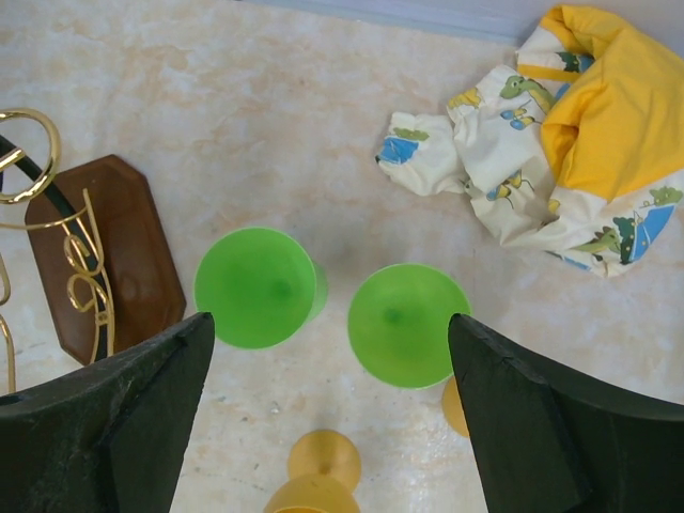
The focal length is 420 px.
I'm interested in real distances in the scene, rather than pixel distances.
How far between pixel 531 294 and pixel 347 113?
0.276 meters

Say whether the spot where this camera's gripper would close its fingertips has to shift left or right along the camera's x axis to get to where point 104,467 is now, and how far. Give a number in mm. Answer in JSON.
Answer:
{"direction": "left", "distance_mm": 41}

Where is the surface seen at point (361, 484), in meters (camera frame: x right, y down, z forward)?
(0.020, 0.230, 0.426)

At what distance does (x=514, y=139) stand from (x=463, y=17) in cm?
18.4

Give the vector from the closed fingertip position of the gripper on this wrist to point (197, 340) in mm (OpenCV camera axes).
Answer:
(-41, 5, -19)

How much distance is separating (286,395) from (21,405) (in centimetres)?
38.6

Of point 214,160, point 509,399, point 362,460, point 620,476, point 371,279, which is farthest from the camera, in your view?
point 214,160

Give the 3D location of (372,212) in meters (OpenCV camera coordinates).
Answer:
(0.033, -0.051, 0.449)

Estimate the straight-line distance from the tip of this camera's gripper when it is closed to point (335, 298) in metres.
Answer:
0.294

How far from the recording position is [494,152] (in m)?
0.384

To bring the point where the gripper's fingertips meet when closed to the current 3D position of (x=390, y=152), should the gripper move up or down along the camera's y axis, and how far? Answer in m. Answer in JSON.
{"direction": "up", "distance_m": 0.128}

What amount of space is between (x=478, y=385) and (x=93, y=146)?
49.6 cm

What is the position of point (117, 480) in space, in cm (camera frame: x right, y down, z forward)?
(-4.5, 4.4, 8.2)

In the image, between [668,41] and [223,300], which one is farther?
[668,41]

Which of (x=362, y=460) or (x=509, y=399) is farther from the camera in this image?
(x=362, y=460)

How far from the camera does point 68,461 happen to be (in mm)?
67

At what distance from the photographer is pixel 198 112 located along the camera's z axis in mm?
464

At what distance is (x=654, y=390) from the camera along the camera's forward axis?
42.5cm

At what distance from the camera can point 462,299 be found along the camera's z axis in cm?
27.8

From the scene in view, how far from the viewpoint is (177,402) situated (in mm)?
114

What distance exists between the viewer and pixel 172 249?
0.451m

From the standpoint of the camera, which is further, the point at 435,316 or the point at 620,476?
the point at 435,316

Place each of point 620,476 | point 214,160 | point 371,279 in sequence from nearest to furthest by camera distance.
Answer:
point 620,476, point 371,279, point 214,160

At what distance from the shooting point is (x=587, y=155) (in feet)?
1.148

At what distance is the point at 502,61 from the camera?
459 millimetres

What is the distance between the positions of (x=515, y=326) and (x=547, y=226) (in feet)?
0.376

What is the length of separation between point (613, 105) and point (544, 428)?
357mm
